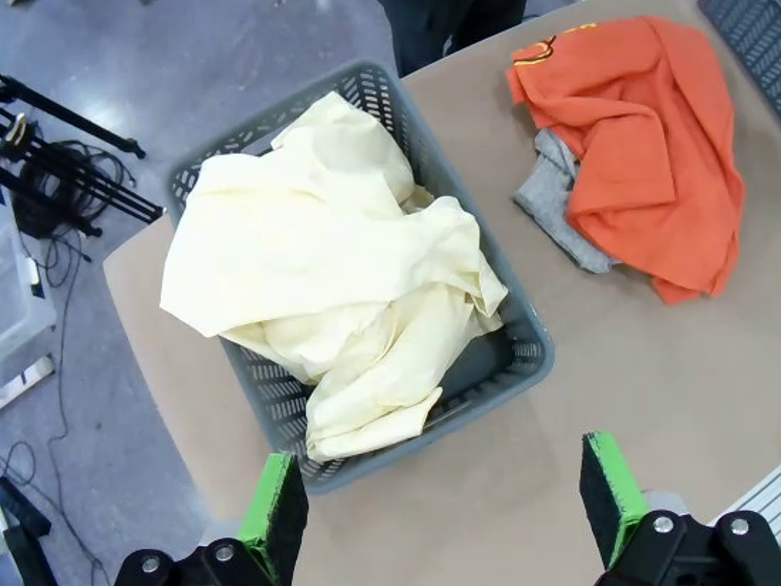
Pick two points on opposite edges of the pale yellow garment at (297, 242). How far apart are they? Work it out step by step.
True span ≈ 25.3 cm
Endpoints: (214, 158), (438, 383)
Span in pixels = √((438 - 214)² + (383 - 158)²) = 317 px
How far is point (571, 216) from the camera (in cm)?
48.0
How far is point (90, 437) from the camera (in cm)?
137.8
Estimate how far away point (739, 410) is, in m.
0.477
